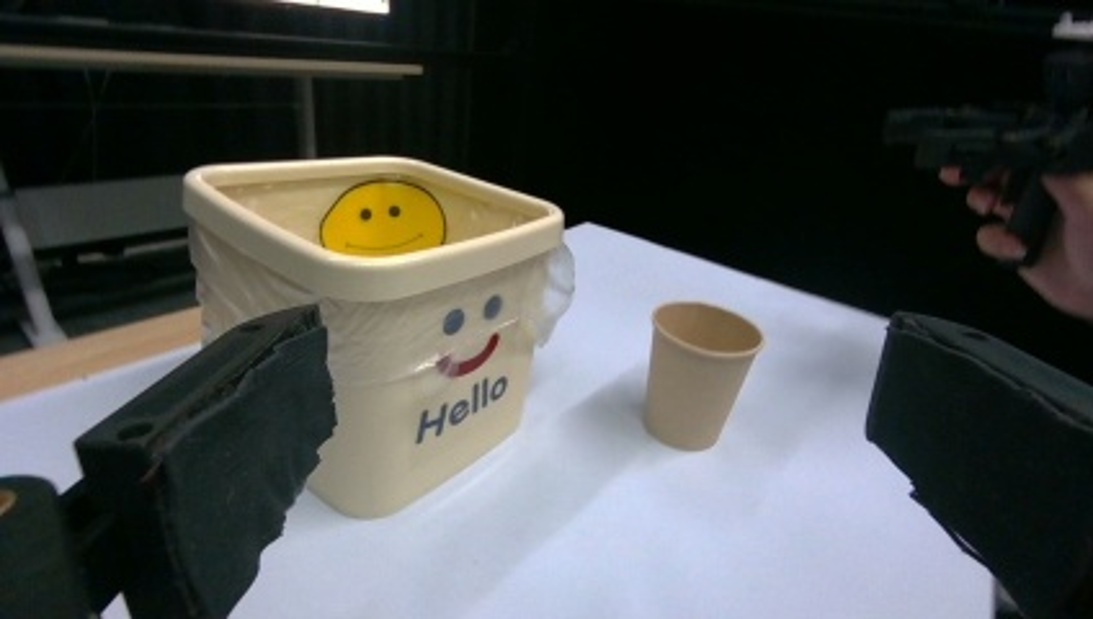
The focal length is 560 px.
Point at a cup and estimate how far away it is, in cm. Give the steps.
Location: (681, 403)
Edges: (696, 451), (709, 304)
Size in pixels = √((709 − 696)² + (451 − 304)²) = 148 px
Physical size ≈ 10.2 cm
Distance = focal length × physical size ÷ size in pixels = 560 × 10.2 ÷ 148 = 38.6 cm
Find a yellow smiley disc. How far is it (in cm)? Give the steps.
Location: (385, 220)
Edges: (326, 217), (444, 217)
Size in pixels = 444 − 326 = 118 px
Physical size ≈ 7.9 cm
Distance = focal length × physical size ÷ size in pixels = 560 × 7.9 ÷ 118 = 37.5 cm
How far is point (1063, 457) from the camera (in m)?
0.061
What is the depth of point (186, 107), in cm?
184.0
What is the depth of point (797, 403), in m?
0.450
